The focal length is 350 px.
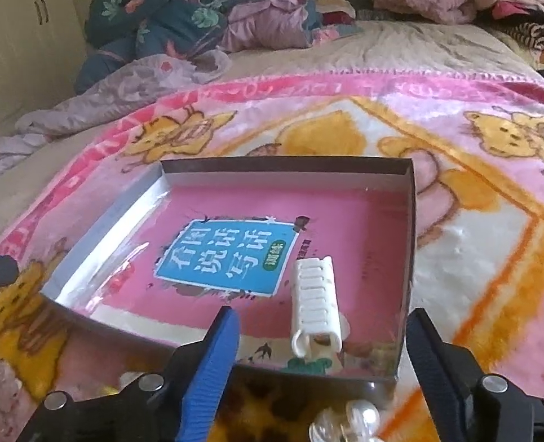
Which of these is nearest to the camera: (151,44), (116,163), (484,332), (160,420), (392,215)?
(160,420)

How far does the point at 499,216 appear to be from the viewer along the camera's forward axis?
27.2 cm

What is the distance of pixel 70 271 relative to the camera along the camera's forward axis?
30.1cm

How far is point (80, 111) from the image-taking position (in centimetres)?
94.2

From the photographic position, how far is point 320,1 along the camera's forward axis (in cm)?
154.9

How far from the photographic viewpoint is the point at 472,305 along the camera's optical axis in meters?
0.210

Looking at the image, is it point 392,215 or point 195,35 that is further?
point 195,35

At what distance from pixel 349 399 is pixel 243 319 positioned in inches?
4.01

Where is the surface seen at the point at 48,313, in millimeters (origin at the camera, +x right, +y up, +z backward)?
(-240, -93, -301)

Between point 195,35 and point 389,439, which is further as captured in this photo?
point 195,35

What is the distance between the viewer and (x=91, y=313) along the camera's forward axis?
284 mm

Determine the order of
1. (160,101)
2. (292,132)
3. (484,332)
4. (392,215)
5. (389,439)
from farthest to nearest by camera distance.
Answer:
(160,101) > (292,132) > (392,215) > (484,332) > (389,439)

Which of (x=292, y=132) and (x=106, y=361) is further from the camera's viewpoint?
(x=292, y=132)

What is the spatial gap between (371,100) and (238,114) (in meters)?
0.232

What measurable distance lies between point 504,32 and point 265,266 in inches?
60.22

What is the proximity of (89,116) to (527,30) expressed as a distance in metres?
1.655

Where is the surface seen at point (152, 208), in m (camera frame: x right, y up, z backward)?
(-0.146, 0.016, -0.405)

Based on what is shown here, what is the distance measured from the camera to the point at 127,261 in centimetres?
33.3

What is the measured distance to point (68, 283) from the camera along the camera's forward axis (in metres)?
0.296

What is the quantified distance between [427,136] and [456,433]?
425 mm

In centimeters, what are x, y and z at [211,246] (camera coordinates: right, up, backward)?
(-5.7, -2.3, -32.0)

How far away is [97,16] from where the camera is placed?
113.7 centimetres

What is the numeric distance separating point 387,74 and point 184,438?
73.2 cm
